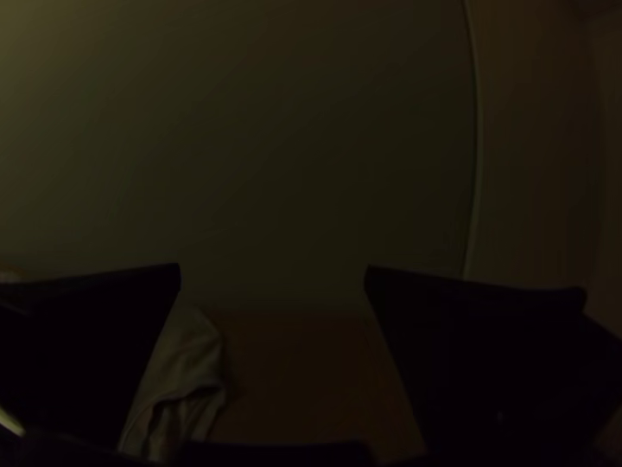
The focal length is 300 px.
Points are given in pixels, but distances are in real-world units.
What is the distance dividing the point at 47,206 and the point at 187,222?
14.33 inches

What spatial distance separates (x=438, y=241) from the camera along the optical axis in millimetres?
685

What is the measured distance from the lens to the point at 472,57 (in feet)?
2.071

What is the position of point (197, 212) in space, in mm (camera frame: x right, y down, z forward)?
(-224, -39, 557)

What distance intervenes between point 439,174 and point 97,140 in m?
0.782

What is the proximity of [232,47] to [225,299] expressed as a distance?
533 millimetres

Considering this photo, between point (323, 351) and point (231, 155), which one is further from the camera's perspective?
point (231, 155)

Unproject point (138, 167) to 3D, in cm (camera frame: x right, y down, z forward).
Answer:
(-34.8, -12.8, 51.9)

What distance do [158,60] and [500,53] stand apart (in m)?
0.871

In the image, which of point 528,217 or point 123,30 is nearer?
point 123,30

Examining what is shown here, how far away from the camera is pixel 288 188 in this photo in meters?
0.586

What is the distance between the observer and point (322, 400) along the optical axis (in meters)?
0.341

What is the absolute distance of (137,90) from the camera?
0.488 meters

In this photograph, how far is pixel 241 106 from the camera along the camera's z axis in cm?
54.0

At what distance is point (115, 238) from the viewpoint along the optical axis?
530 millimetres

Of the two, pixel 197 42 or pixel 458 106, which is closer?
pixel 197 42

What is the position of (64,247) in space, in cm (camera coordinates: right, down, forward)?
(-55.6, 5.3, 50.7)

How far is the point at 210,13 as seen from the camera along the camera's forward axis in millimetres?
485

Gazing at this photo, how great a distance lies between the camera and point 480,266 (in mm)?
688

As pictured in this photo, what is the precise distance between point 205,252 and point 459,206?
608mm

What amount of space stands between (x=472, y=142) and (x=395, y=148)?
0.250 metres
